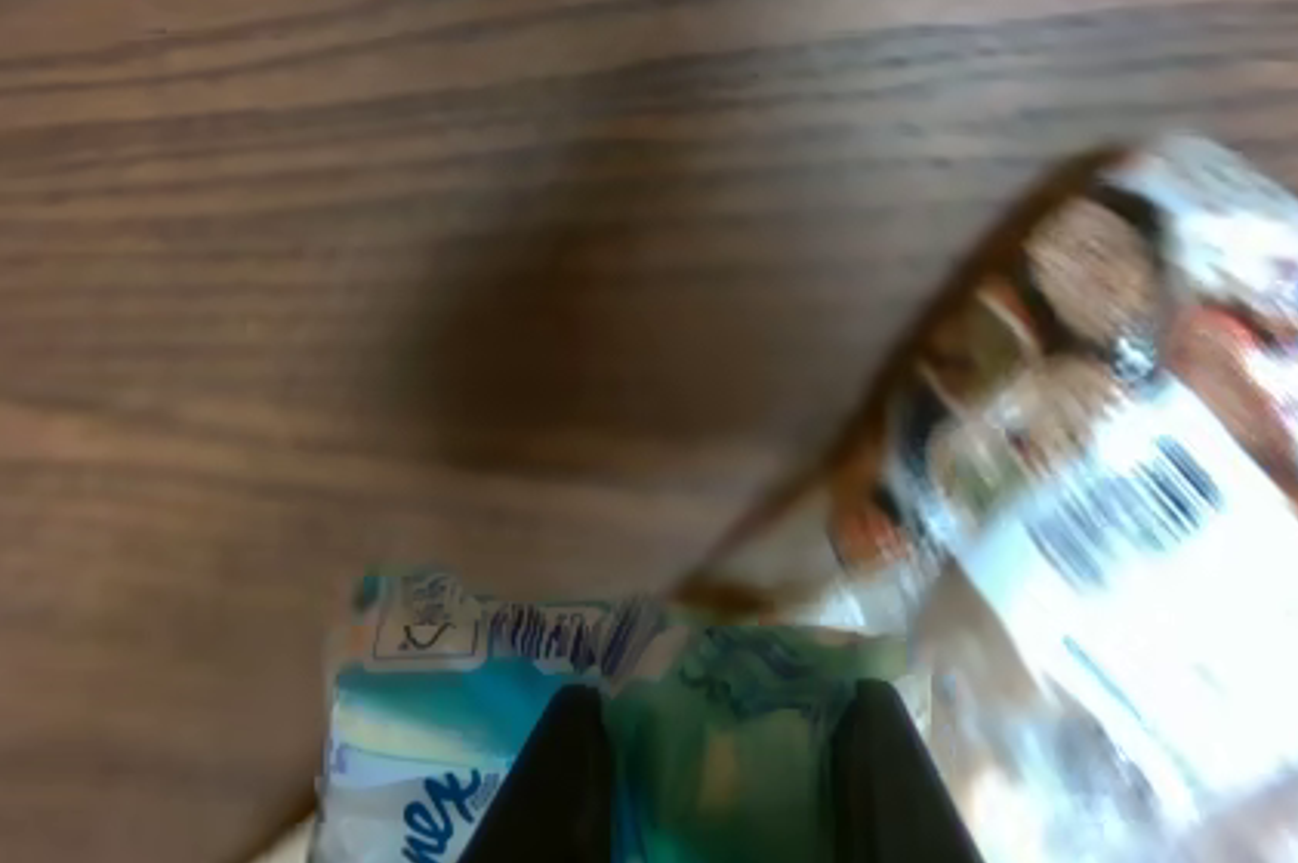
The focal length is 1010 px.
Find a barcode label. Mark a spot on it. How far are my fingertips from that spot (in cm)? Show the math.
Where the fingertips would meet: at (654, 750), depth ≈ 9.5 cm
Barcode label: at (1129, 510), depth ≈ 13.6 cm
Ahead = object depth - fingertip depth = 13.6 - 9.5 = 4.1 cm
Right of the fingertips ≈ 6.4 cm
Down from the fingertips ≈ -1.8 cm
Distance = √(ahead² + right² + down²) = √(4.1² + 6.4² + (-1.8)²) = 7.8 cm
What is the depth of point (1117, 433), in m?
0.135
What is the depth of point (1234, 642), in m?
0.139
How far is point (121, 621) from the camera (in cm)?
18.8
